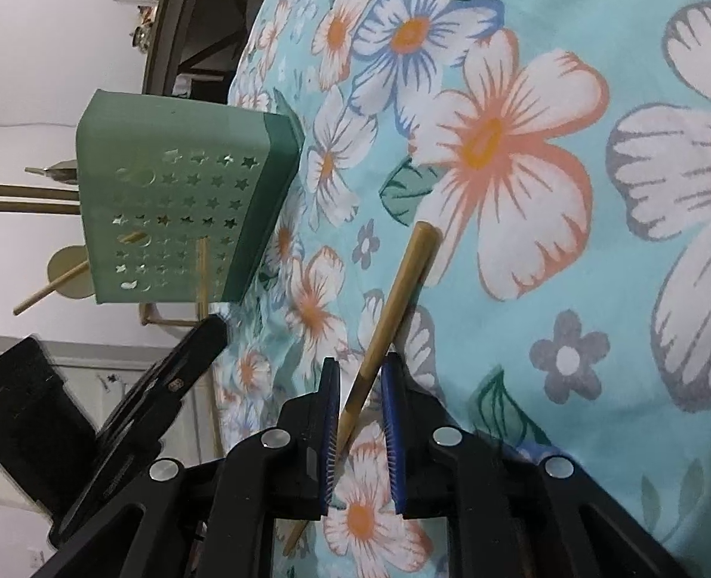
- How far from the dark side table at (207,3) is point (225,70)? Use mm.
- 527 millimeters
- dist point (110,439) to point (375,43)? Use mm.
- 219 millimeters
- Of point (92,319) and point (375,43), which has the smaller depth?
- Point (375,43)
- Judge whether point (272,366) lies more than 500 millimeters away from the camera. True or false?
- False
- What's the distance from my viewpoint to point (110,439)? Use mm.
- 143 millimeters
